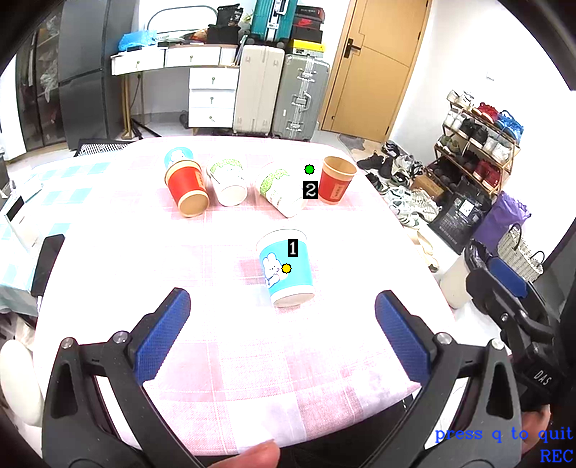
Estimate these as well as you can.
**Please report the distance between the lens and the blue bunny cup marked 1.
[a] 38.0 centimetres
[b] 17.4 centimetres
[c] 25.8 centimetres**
c

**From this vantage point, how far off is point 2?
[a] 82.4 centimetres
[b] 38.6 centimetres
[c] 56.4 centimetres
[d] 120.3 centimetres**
c

